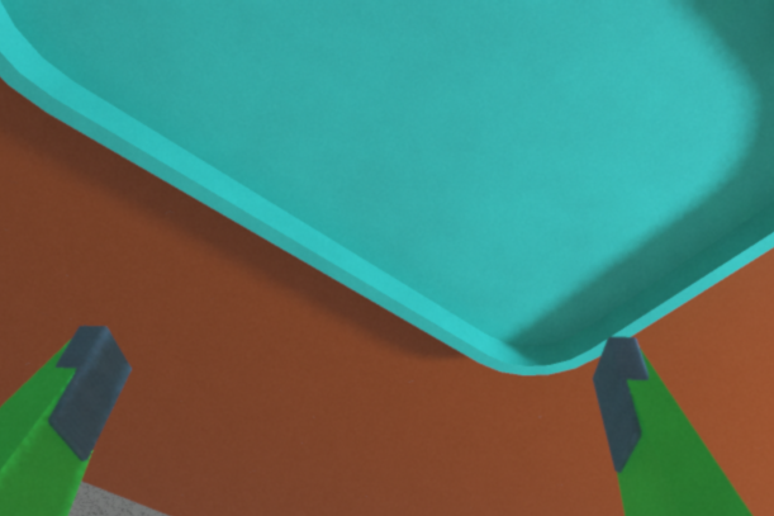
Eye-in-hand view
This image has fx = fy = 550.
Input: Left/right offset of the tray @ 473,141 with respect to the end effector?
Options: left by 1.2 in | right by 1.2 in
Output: right by 1.2 in
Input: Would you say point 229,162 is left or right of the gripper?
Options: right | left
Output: left
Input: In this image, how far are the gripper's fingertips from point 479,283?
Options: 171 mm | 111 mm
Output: 171 mm
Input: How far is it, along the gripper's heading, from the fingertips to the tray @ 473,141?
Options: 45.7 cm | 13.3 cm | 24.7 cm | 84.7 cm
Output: 13.3 cm
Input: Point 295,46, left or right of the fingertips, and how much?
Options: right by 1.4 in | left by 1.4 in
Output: left by 1.4 in
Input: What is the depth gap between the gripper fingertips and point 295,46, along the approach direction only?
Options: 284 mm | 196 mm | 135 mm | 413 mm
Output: 135 mm
